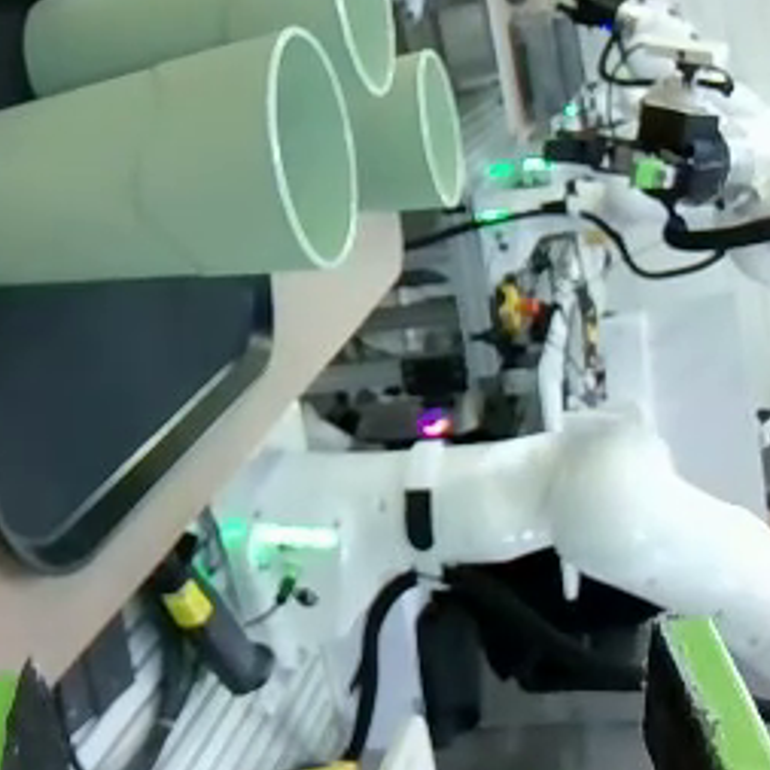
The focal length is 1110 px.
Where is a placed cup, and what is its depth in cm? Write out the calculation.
Pixel: (406, 129)
Endpoints: (397, 67), (417, 209)
Apparent size = √((417 − 397)² + (209 − 67)²) = 143 px
True size ≈ 7.5 cm
Distance = focal length × true size ÷ apparent size = 1110 × 7.5 ÷ 143 = 58.2 cm
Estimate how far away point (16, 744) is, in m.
0.113
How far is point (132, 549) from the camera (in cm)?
54.0
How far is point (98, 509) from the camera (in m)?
0.510
